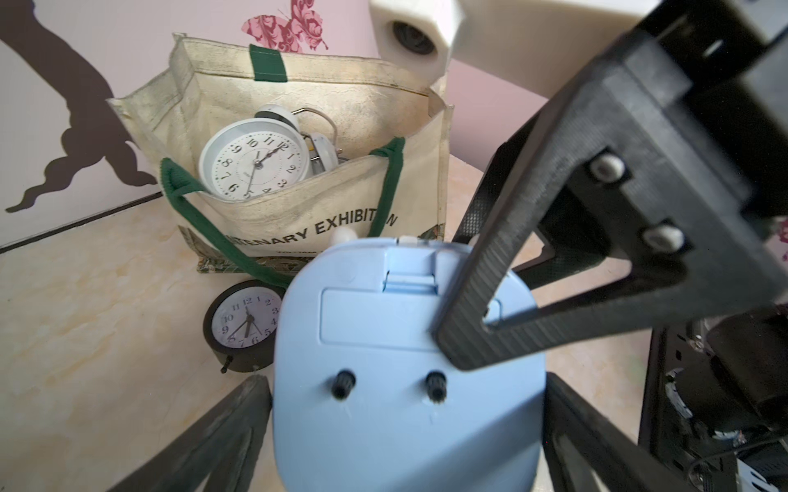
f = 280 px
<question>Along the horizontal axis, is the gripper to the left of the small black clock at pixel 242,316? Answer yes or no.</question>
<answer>No</answer>
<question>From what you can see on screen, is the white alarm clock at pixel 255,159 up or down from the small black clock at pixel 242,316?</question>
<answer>Up</answer>
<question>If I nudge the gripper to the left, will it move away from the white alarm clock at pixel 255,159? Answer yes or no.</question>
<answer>No</answer>
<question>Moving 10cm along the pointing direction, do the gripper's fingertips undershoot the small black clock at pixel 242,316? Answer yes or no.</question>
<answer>Yes</answer>
